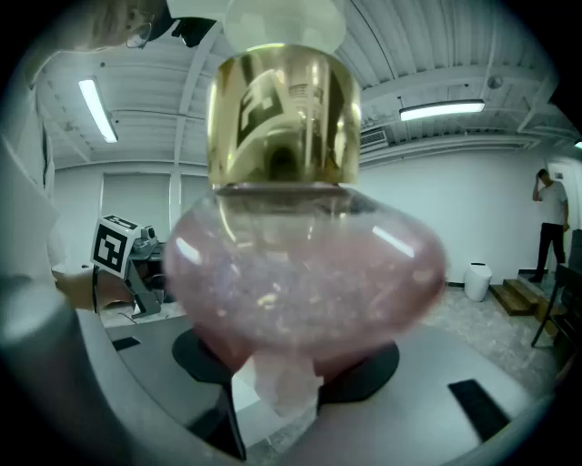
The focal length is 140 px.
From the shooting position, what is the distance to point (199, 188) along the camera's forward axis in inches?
107.11

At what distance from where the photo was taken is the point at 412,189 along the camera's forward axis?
2039 mm

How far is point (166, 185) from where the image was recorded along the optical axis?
7.098 feet

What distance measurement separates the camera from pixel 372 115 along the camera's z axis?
4.920 ft

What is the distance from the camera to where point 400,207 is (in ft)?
7.375

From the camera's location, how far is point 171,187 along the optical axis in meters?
2.228

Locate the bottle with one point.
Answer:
(305, 272)

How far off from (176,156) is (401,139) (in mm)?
4305

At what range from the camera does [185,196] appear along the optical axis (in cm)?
250.9

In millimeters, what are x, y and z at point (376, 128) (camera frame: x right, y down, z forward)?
(1381, -1703, 1694)

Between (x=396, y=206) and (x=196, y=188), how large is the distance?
4274 millimetres

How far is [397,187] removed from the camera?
2.233 metres

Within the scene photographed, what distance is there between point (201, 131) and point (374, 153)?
9.928ft

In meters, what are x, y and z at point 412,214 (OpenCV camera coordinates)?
(2.309, -0.365, 2.095)
